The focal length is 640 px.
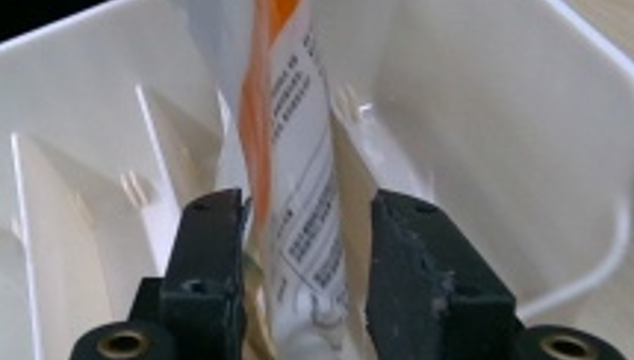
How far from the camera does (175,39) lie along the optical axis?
0.759 ft

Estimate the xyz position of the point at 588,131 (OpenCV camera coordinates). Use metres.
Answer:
(0.073, -0.013, 0.184)

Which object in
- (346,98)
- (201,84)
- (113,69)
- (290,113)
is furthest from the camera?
(346,98)

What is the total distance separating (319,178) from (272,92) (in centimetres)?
2.8

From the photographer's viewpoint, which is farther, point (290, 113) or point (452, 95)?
point (452, 95)

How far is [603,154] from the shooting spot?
7.14 inches

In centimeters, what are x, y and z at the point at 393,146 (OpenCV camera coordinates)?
(3.2, -1.4, 27.9)

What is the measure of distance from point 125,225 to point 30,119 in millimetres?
61

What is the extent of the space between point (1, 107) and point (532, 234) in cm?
19.4

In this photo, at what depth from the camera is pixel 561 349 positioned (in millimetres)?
72

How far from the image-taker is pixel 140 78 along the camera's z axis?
236mm

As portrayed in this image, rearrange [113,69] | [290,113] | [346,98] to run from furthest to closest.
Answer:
1. [346,98]
2. [113,69]
3. [290,113]

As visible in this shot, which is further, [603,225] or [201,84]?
[201,84]

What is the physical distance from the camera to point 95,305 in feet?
0.749

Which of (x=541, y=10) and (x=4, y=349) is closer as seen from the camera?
(x=541, y=10)

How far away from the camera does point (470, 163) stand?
25.8cm

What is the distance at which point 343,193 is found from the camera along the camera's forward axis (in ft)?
0.692

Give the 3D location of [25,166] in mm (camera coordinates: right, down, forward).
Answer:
(-104, -5, 217)

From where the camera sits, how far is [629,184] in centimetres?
17.5

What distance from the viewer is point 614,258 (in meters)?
0.176

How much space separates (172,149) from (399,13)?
10.5 cm

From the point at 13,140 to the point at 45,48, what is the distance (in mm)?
37

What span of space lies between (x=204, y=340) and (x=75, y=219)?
0.624ft
